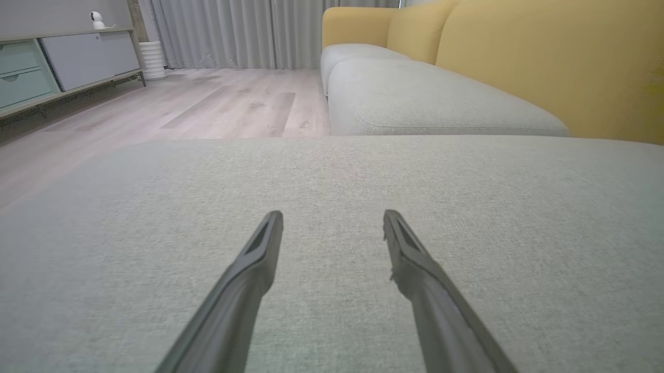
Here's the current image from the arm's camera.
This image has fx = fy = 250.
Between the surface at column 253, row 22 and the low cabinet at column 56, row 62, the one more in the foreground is the low cabinet at column 56, row 62.
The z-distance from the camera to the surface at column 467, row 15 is 4ft.
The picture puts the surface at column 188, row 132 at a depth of 5ft.
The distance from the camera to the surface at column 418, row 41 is 5ft.
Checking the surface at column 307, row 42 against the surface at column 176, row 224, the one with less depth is the surface at column 176, row 224.
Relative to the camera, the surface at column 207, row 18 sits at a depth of 10ft.
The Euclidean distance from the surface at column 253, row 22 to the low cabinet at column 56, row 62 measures 7ft.
